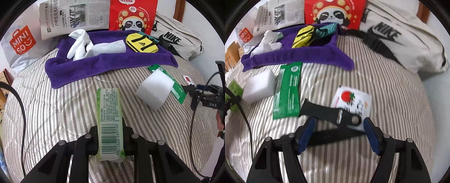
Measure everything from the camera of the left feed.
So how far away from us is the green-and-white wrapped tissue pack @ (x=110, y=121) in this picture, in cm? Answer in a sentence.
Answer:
Relative to the camera, the green-and-white wrapped tissue pack @ (x=110, y=121) sits at a depth of 8.6 cm.
